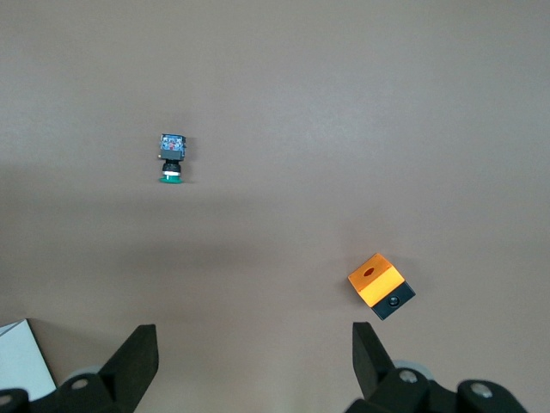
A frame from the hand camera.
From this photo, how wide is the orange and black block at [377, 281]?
8.9 centimeters.
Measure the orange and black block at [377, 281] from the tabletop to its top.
7.6 centimeters.
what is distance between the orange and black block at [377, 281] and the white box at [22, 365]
61.7 centimeters.
